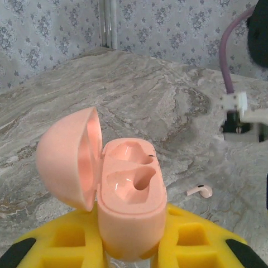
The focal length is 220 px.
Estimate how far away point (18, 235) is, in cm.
24.3
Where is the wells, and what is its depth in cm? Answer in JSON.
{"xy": [130, 181], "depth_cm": 7.3}
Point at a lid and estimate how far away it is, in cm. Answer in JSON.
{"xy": [65, 159], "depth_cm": 5.6}
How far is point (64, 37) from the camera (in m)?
0.628
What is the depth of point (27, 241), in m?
0.061
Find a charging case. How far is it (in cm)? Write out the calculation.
Location: (132, 195)
Edges: (57, 122), (163, 233)
Apparent size = √((163 − 57)² + (233 − 122)²) = 153 px
Actual size ≈ 4.6 cm
Depth = focal length × actual size / apparent size = 220 × 4.6 / 153 = 6.6 cm
